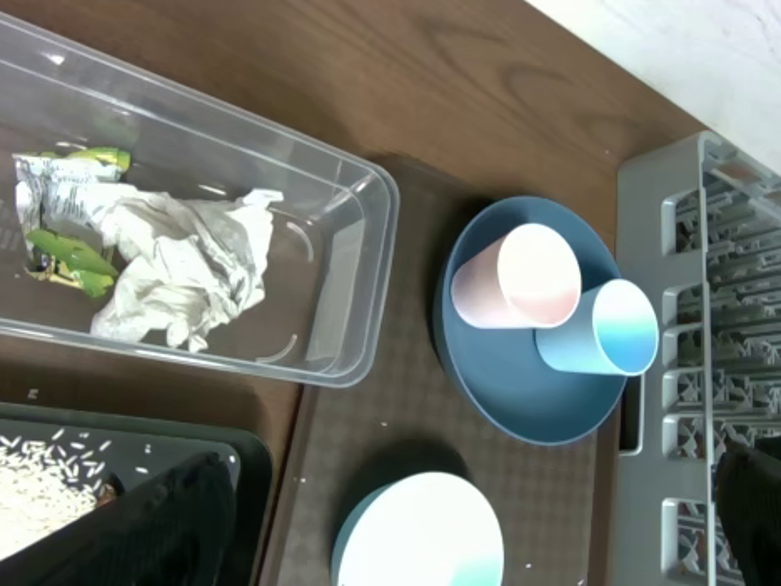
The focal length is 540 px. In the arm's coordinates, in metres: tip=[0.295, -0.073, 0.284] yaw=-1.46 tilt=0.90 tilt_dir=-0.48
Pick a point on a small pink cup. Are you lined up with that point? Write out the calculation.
Small pink cup: at (518, 284)
Going straight down, the gripper lands at: (190, 436)
Gap right in the picture ≈ 0.185 m
Gap up in the picture ≈ 0.107 m
Picture right, in the arm's axes = (cos(yaw), sin(yaw)) = (cos(-1.46), sin(-1.46)) = (0.111, -0.994)
Picture up, in the arm's axes = (-sin(yaw), cos(yaw)) = (0.994, 0.111)
Move = gap right * picture right + gap up * picture up = 0.185 * (0.111, -0.994) + 0.107 * (0.994, 0.111) = (0.127, -0.172) m
New position = tip + move = (0.295, -0.073) + (0.127, -0.172) = (0.422, -0.245) m
Distance to move = sqrt(0.127^2 + (-0.172)^2) = 0.214 m
Lined up (within 0.02 m)? 0.214 >= 0.02, so no
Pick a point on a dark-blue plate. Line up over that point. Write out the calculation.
Dark-blue plate: at (546, 404)
Going straight down, the gripper lands at: (190, 436)
Gap right in the picture ≈ 0.274 m
Gap up in the picture ≈ 0.028 m
Picture right, in the arm's axes = (cos(yaw), sin(yaw)) = (cos(-1.46), sin(-1.46)) = (0.111, -0.994)
Picture up, in the arm's axes = (-sin(yaw), cos(yaw)) = (0.994, 0.111)
Move = gap right * picture right + gap up * picture up = 0.274 * (0.111, -0.994) + 0.028 * (0.994, 0.111) = (0.058, -0.269) m
New position = tip + move = (0.295, -0.073) + (0.058, -0.269) = (0.353, -0.342) m
Distance to move = sqrt(0.058^2 + (-0.269)^2) = 0.275 m
Already lined up (within 0.02 m)? 0.275 >= 0.02, so no
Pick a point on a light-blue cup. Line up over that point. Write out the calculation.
Light-blue cup: at (618, 329)
Going straight down, the gripper lands at: (190, 436)
Gap right in the picture ≈ 0.308 m
Gap up in the picture ≈ 0.090 m
Picture right, in the arm's axes = (cos(yaw), sin(yaw)) = (cos(-1.46), sin(-1.46)) = (0.111, -0.994)
Picture up, in the arm's axes = (-sin(yaw), cos(yaw)) = (0.994, 0.111)
Move = gap right * picture right + gap up * picture up = 0.308 * (0.111, -0.994) + 0.090 * (0.994, 0.111) = (0.124, -0.296) m
New position = tip + move = (0.295, -0.073) + (0.124, -0.296) = (0.419, -0.369) m
Distance to move = sqrt(0.124^2 + (-0.296)^2) = 0.321 m
Already lined up (within 0.02 m)? 0.321 >= 0.02, so no
